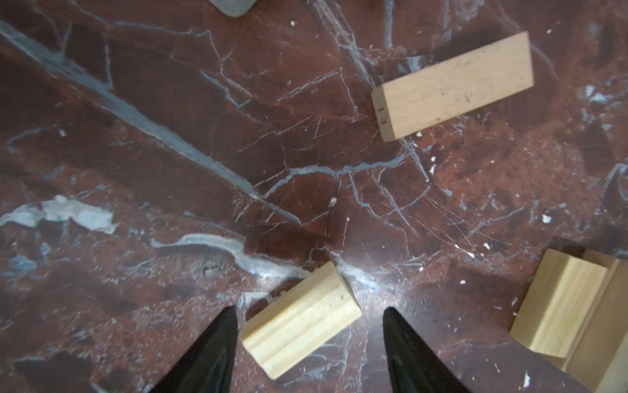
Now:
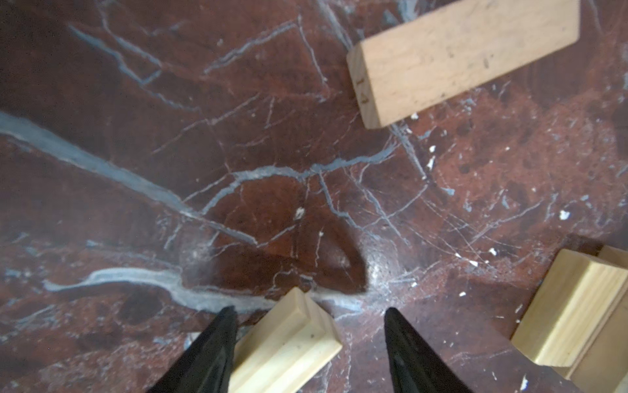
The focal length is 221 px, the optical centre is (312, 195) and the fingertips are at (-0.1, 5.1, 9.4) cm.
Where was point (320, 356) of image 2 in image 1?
[346, 317]
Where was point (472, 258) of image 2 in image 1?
[469, 250]
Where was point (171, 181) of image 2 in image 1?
[247, 172]
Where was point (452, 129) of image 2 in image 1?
[447, 145]
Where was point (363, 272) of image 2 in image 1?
[379, 254]
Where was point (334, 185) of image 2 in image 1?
[359, 182]
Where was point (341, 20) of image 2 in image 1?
[368, 70]
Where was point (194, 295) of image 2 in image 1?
[250, 260]
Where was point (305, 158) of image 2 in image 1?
[339, 161]
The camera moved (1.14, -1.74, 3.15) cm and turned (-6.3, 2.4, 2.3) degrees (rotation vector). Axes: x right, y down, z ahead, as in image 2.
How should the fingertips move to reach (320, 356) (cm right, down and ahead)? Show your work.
Match in image 1: (346, 317)
Lens distortion: small
With the camera's turn undone = (346, 317) rotated by (6.3, -2.4, -2.3) degrees = (339, 285)
Disparity in y = 285 - 356 = -71 px
Pixels from centre = 285 - 195 = 90 px
Depth = (focal length * move down - pixels from centre * move ahead) / disparity = (221 * (-1.74) - 90 * 3.15) / (-71) = (-384.54 - 283.5) / (-71) = -668.04 / (-71) = 9.4 cm
Right of the camera ≈ 0.3 cm
Down from the camera ≈ 6.4 cm
From the fingertips = (right, down, depth) - fingertips = (0.3, 6.4, 9.4) - (-0.1, 5.1, 9.4) = (0.4, 1.3, 0.0) cm
Between the fingers? maybe
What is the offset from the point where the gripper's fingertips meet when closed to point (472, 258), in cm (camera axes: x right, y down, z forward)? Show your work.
Match in image 1: (469, 250)
Lens distortion: small
With the camera's turn undone = (469, 250) rotated by (6.3, -2.4, -2.3) degrees = (454, 218)
Disparity in y = 218 - 258 = -40 px
Pixels from centre = 218 - 195 = 23 px
Depth = (focal length * move down - pixels from centre * move ahead) / disparity = (221 * (-1.74) - 23 * 3.15) / (-40) = (-384.54 - 72.45) / (-40) = -456.99 / (-40) = 11.4 cm
Right of the camera ≈ 8.3 cm
Down from the camera ≈ 3.0 cm
From the fingertips = (right, down, depth) - fingertips = (8.3, 3.0, 11.4) - (-0.1, 5.1, 9.4) = (8.4, -2.1, 2.0) cm
Between the fingers? no
